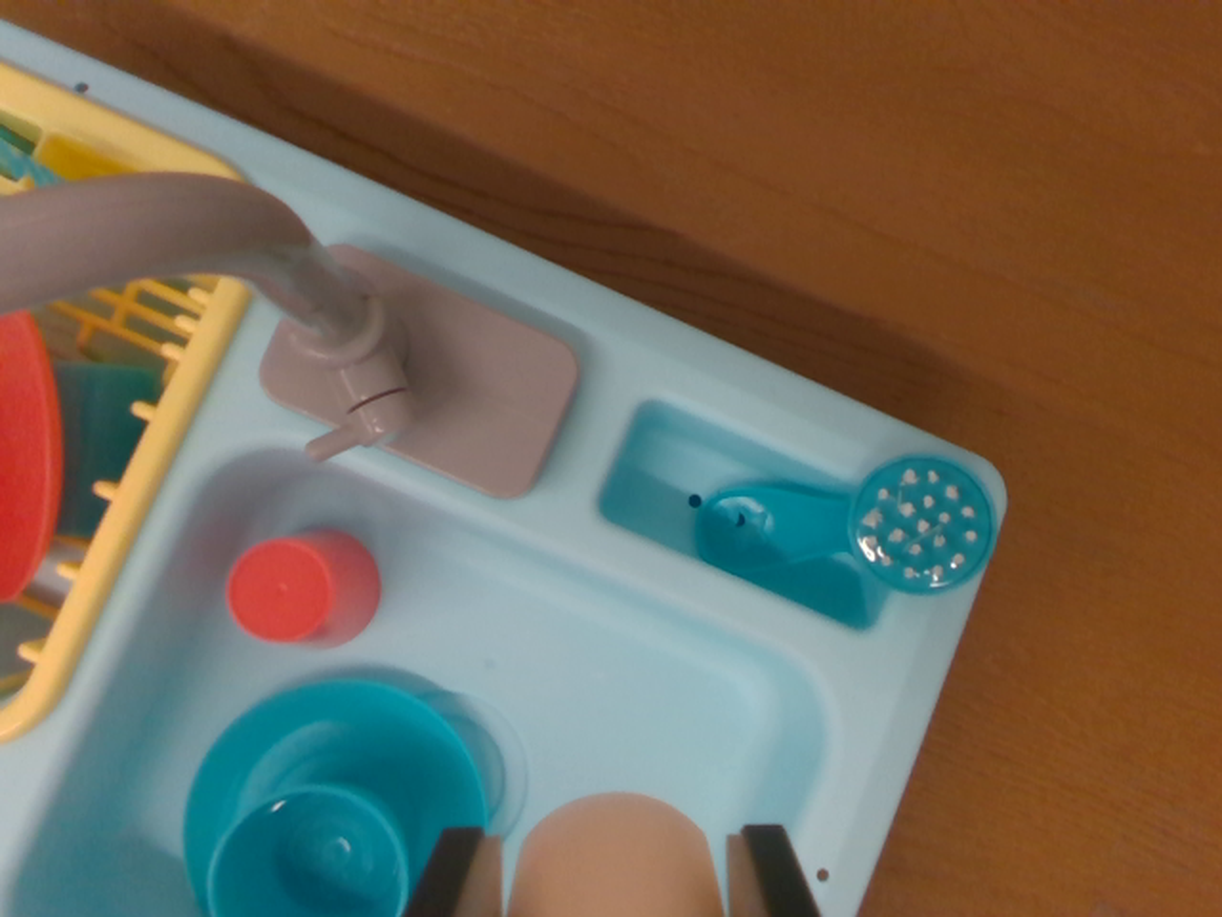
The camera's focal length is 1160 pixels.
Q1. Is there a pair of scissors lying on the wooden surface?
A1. No, there are no scissors on the wooden surface.

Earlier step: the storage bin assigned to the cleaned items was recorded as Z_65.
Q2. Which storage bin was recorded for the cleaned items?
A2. Bin Z_65

Q3. What's the depth of the yellow rack seen at 168,425 in this frame? Answer in millimetres. A rough figure will do.
A3. Maybe 336 mm.

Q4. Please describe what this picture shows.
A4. The picture shows a light blue toy sink on a brown wooden surface, with a greyish tap, a yellow rack holding dishes, a red cup and blue containers in the basin, and a teal utensil with a round, studded head resting in a small recess.

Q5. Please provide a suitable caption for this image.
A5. A toy kitchen sink with colourful play dishes, viewed from above.

